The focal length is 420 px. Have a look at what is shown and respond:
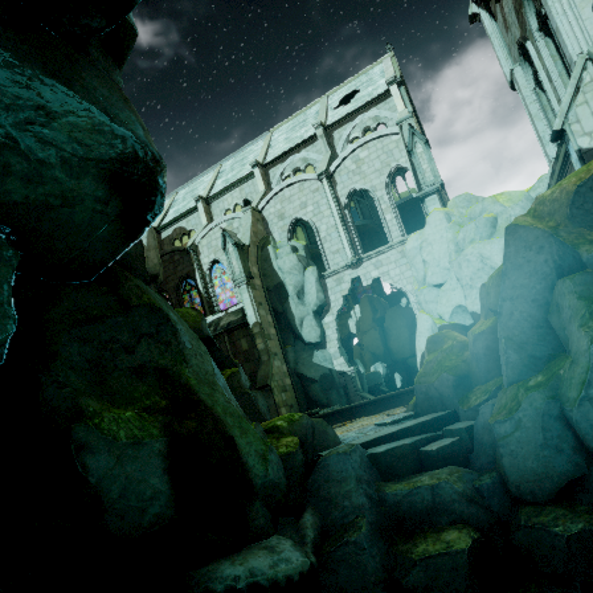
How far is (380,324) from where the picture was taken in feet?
135

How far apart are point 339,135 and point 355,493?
29619 millimetres

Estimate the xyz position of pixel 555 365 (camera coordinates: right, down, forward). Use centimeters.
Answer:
(486, 133, 773)

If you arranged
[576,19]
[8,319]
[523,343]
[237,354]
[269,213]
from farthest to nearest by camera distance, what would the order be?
[269,213] → [237,354] → [576,19] → [523,343] → [8,319]

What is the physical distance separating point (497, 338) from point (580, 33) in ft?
25.6

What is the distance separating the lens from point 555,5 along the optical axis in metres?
11.4

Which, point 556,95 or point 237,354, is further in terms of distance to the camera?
point 237,354

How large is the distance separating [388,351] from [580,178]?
105 ft

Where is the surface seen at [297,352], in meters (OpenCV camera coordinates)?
(0.05, 3.79, 27.43)

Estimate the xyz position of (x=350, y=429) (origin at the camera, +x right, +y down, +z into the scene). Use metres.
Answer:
(1.91, 4.78, 14.61)

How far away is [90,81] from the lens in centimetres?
735

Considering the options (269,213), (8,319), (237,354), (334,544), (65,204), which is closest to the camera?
(8,319)

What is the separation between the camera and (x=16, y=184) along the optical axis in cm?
585

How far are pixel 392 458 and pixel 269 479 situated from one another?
3.38 meters

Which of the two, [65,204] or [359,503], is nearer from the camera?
[65,204]

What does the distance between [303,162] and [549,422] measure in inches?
1181

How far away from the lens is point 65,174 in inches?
248

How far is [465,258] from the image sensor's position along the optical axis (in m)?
17.8

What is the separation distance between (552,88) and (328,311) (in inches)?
663

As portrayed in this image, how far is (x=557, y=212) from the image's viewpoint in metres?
8.95

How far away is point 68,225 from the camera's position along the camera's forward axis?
22.0 ft

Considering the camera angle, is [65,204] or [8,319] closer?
[8,319]

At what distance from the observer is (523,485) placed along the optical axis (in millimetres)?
7492
